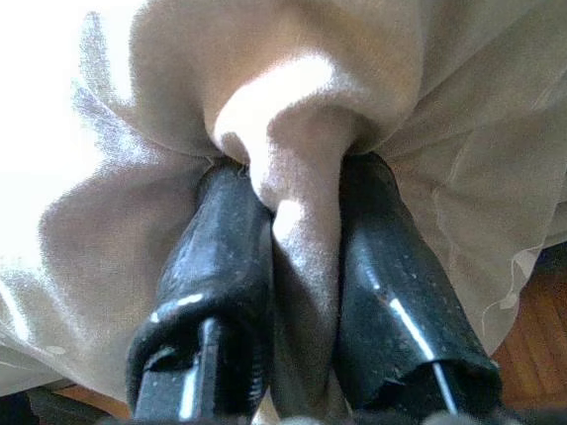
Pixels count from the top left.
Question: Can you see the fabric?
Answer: yep

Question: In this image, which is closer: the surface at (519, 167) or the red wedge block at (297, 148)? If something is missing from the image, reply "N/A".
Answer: N/A

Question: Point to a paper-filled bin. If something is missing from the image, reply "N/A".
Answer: N/A

